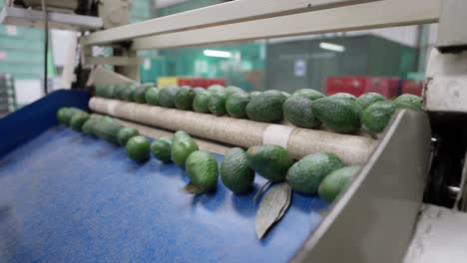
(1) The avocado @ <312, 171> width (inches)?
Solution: 2.3 inches
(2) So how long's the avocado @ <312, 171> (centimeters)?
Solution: 10.1 centimeters
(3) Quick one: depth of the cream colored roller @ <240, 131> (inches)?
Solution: 34.5 inches
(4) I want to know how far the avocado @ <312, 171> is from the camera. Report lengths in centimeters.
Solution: 67.1 centimeters
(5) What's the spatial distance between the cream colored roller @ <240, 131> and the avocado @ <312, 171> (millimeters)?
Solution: 251 millimeters
